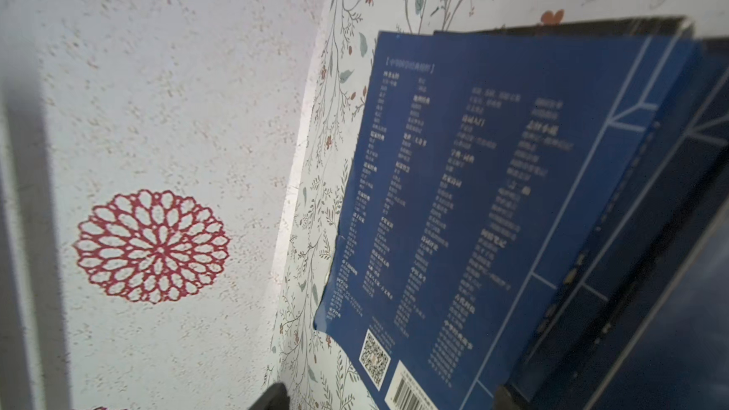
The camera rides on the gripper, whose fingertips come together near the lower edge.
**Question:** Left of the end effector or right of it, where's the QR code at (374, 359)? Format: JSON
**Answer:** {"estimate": "left"}

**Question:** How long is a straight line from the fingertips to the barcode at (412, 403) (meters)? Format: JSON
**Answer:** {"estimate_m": 0.059}

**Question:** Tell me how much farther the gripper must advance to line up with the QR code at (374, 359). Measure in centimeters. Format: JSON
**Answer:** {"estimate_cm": 6.1}

